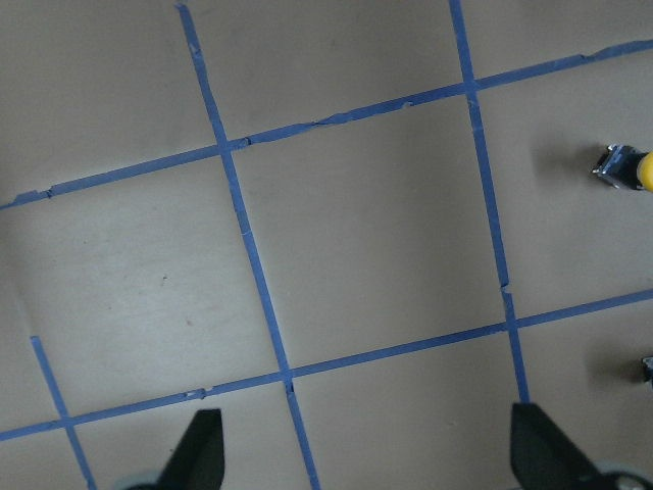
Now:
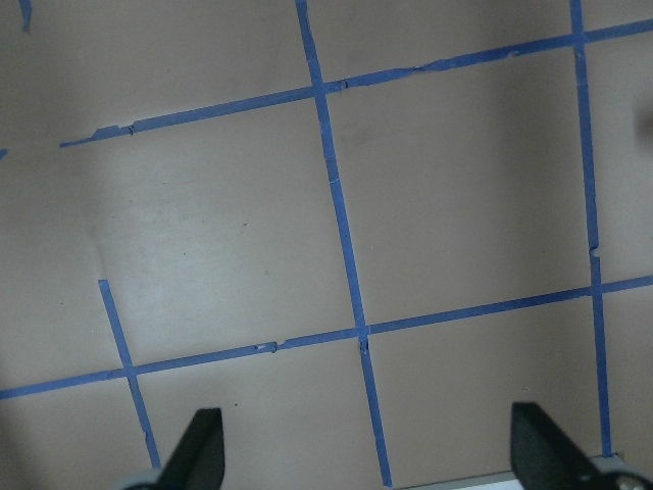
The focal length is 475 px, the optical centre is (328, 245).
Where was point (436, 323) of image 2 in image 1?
[357, 363]
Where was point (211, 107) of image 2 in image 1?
[123, 169]
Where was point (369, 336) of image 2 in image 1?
[294, 379]
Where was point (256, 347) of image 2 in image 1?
[185, 394]
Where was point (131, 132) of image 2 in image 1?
[49, 196]
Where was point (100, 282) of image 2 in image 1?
[32, 338]
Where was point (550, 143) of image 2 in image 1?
[452, 187]
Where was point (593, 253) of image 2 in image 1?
[505, 290]
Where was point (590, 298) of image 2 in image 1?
[506, 333]
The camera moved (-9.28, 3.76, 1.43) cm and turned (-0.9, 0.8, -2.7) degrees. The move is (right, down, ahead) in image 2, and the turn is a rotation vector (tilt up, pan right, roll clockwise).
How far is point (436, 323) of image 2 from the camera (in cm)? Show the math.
Same point in image 1: (357, 363)
Lens distortion: small
Without the rotation = (357, 363) rotated by (0.9, -0.8, 2.7) degrees = (345, 356)
Shift in x = 345 - 436 = -91 px
Pixels from centre = 345 - 328 = 17 px
Depth = (focal length * move right - pixels from centre * move ahead) / shift = (475 * (-9.28) - 17 * 1.43) / (-91) = (-4408 - 24.31) / (-91) = -4432.31 / (-91) = 48.7 cm
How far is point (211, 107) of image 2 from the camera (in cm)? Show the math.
Same point in image 1: (123, 169)
Lens distortion: small
Without the rotation = (123, 169) rotated by (0.9, -0.8, 2.7) degrees = (119, 151)
Shift in x = 119 - 211 = -92 px
Pixels from centre = 119 - 328 = -209 px
Depth = (focal length * move right - pixels from centre * move ahead) / shift = (475 * (-9.28) - (-209) * 1.43) / (-92) = (-4408 - (-298.87)) / (-92) = -4109.13 / (-92) = 44.7 cm
